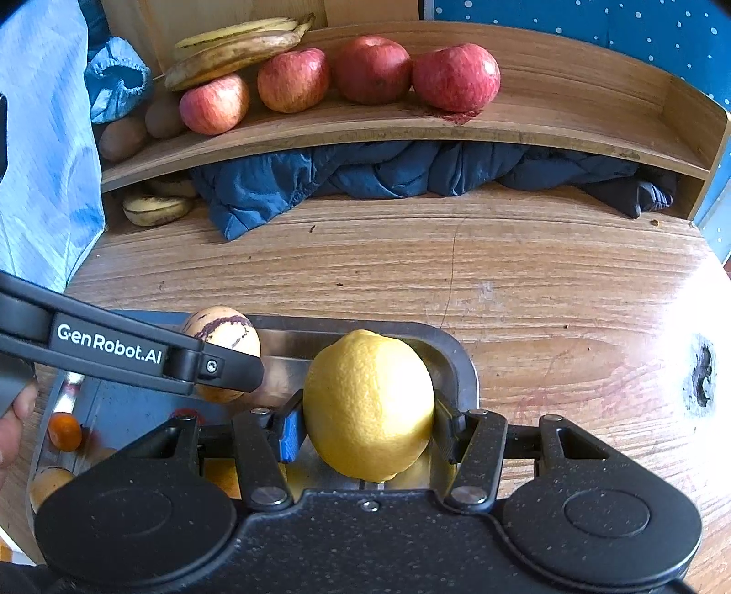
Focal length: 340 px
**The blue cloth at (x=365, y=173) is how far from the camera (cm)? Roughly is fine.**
Approx. 27 centimeters

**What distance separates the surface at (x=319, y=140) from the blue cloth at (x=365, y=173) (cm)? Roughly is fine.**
Approx. 5 centimeters

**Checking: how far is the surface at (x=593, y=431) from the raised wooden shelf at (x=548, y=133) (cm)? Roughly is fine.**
Approx. 21 centimeters

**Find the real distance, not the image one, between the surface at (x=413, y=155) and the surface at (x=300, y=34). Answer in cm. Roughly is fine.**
Approx. 16 centimeters

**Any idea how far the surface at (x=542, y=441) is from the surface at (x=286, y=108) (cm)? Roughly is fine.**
Approx. 30 centimeters

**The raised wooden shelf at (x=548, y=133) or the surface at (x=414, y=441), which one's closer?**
The surface at (x=414, y=441)

